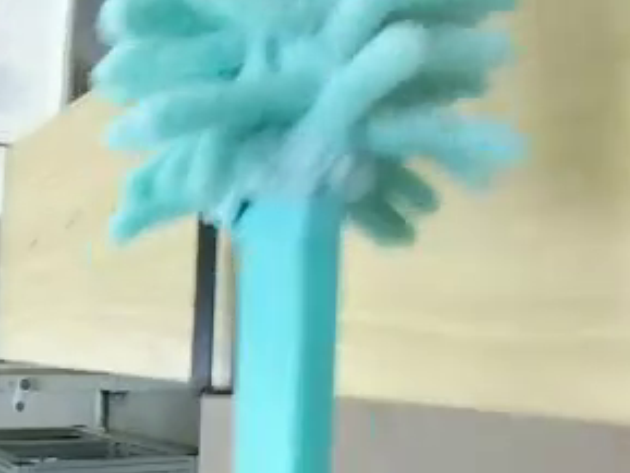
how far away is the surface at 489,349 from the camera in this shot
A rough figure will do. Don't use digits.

twenty-five centimetres

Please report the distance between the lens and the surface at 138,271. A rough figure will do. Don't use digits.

forty-six centimetres

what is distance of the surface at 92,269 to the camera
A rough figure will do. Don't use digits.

fifty-two centimetres

